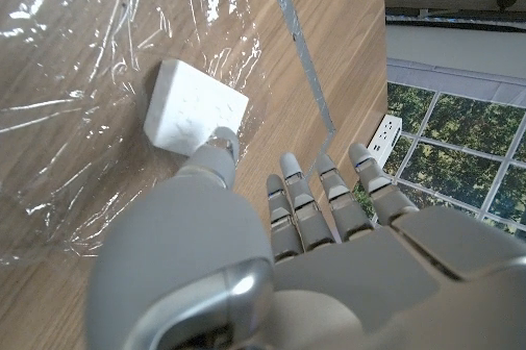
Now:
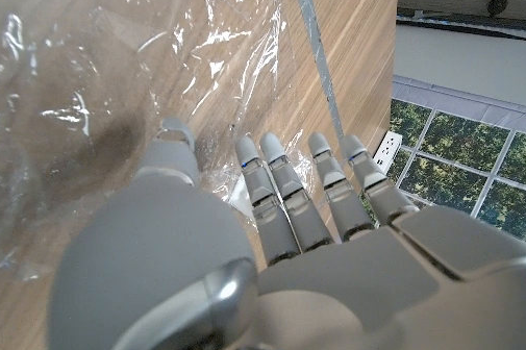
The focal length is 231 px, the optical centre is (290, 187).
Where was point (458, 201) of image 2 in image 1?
[468, 190]
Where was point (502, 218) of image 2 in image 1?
[521, 207]
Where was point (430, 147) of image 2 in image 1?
[434, 132]
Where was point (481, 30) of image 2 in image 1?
[491, 26]
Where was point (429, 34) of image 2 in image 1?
[435, 33]
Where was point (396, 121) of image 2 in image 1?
[396, 106]
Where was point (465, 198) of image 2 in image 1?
[475, 186]
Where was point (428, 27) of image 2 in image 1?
[434, 26]
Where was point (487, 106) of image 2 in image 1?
[499, 84]
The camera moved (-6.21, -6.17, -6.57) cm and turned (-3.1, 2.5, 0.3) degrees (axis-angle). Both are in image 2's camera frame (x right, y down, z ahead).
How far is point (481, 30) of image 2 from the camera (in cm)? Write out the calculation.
In image 1: (491, 26)
Lens distortion: small, but non-square pixels can throw off triangulation
Depth by eye ≈ 143.5 cm
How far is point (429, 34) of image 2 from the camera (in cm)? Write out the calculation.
In image 1: (435, 33)
Lens distortion: small, but non-square pixels can throw off triangulation
Depth by eye ≈ 159.3 cm
